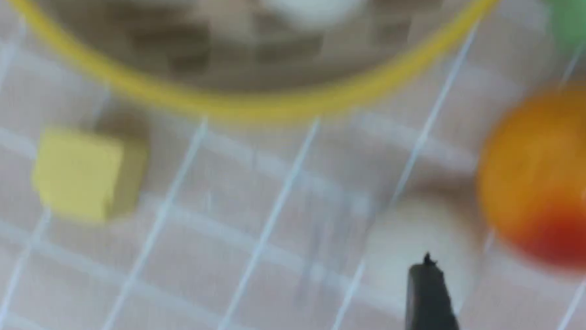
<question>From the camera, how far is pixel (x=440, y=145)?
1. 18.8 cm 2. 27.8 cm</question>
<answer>2.</answer>
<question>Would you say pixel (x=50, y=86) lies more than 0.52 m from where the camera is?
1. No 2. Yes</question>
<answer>1.</answer>
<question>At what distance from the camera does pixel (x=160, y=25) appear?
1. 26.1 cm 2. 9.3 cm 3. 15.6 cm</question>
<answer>1.</answer>
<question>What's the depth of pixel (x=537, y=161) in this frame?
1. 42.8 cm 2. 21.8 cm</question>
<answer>2.</answer>
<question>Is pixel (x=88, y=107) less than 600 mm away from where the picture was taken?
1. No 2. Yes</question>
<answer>2.</answer>
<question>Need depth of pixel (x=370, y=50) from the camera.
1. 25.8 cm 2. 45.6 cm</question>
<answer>1.</answer>
